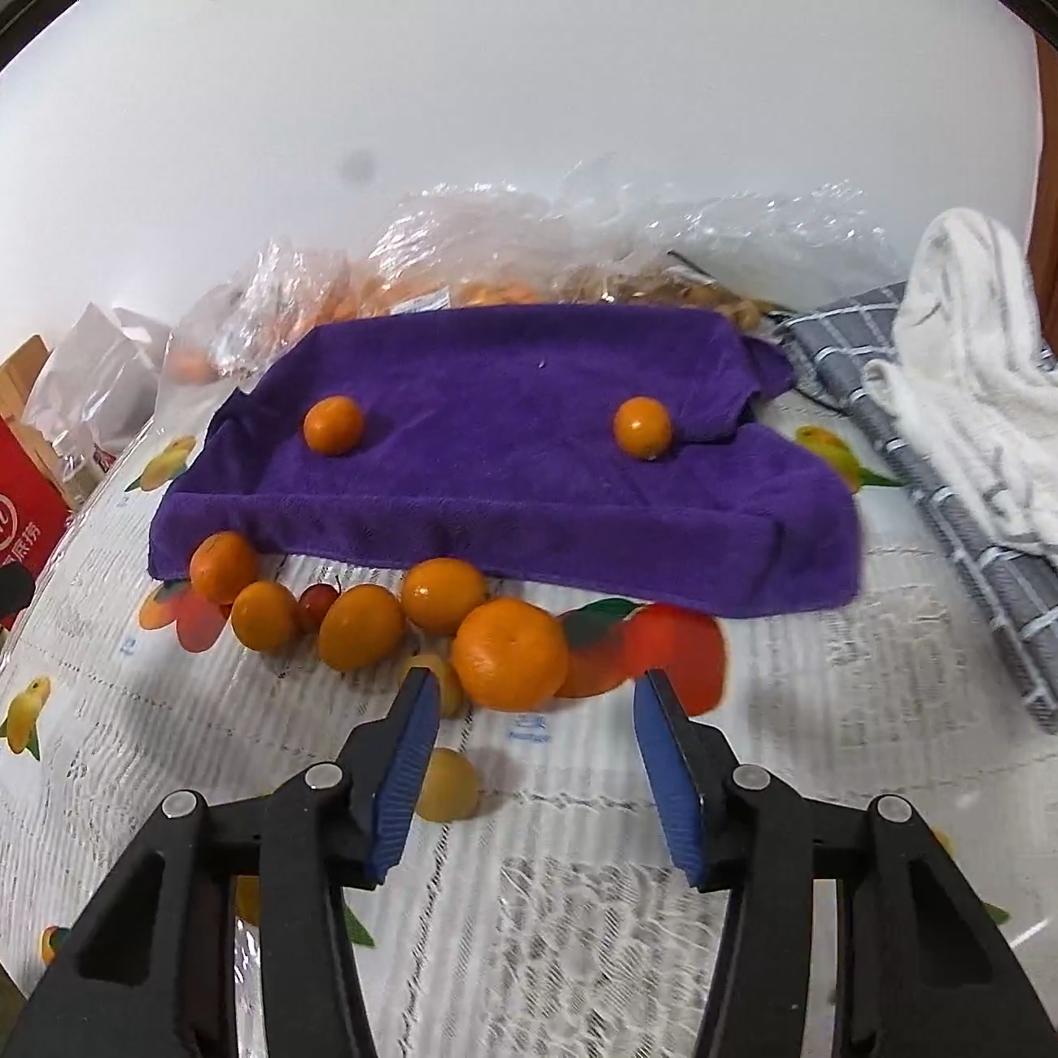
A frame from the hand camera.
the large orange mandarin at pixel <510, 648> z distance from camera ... 16.8 centimeters
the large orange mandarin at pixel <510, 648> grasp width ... 4.1 centimeters
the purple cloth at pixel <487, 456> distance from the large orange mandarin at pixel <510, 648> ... 13.9 centimeters
